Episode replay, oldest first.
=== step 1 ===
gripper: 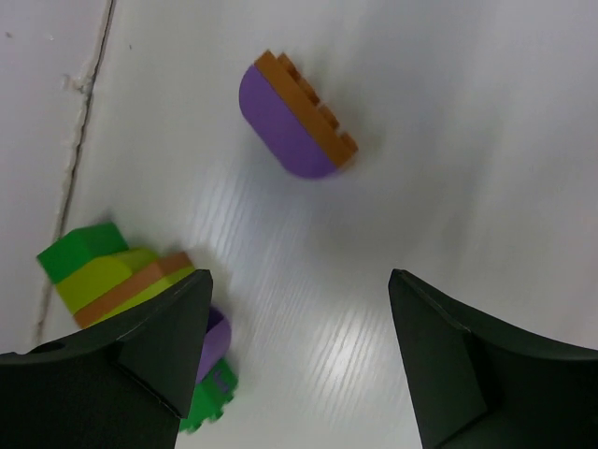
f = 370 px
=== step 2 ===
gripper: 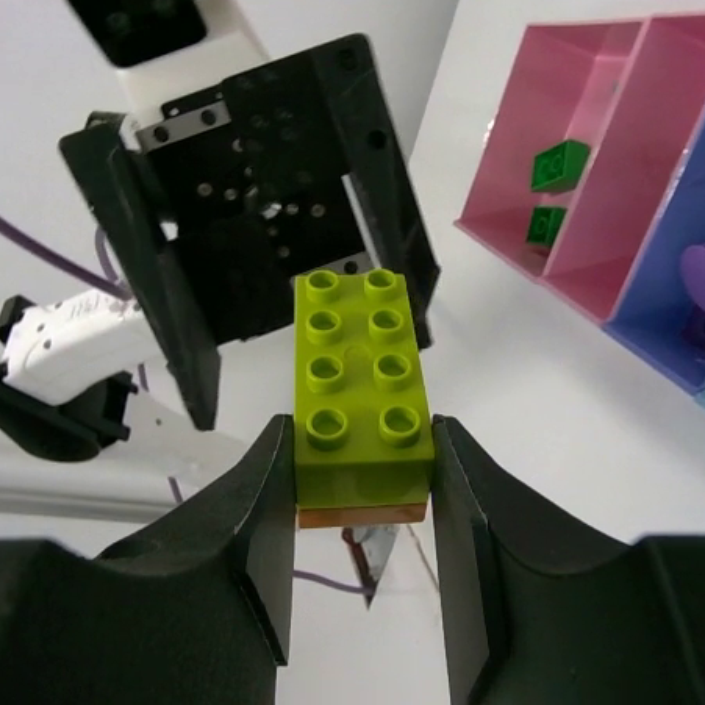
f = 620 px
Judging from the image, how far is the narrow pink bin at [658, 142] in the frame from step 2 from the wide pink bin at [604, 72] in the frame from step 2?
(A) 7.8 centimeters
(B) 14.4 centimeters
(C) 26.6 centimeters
(B) 14.4 centimeters
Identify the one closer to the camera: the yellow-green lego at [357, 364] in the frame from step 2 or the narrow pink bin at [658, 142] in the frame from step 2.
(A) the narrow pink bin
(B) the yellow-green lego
(B) the yellow-green lego
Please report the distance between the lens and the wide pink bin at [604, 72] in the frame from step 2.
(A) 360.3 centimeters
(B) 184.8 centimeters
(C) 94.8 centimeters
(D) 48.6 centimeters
(D) 48.6 centimeters
